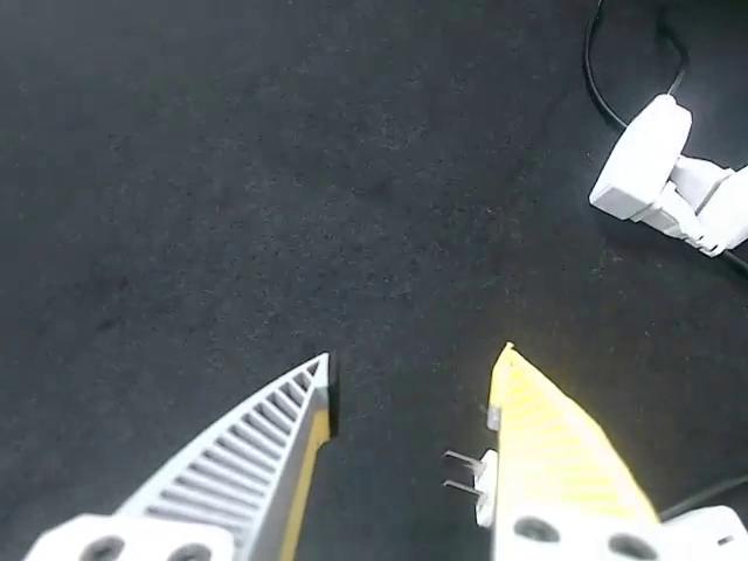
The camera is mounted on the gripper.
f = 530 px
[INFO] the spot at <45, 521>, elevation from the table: 0 mm
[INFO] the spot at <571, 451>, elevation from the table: 108 mm
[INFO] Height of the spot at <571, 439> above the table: 106 mm
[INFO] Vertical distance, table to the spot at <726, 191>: 24 mm
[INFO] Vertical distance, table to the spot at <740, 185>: 27 mm
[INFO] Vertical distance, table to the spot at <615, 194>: 17 mm
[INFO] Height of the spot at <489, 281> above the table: 0 mm
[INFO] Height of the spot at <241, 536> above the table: 116 mm
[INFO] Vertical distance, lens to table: 201 mm
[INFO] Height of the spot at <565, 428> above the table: 104 mm
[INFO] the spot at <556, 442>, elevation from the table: 105 mm
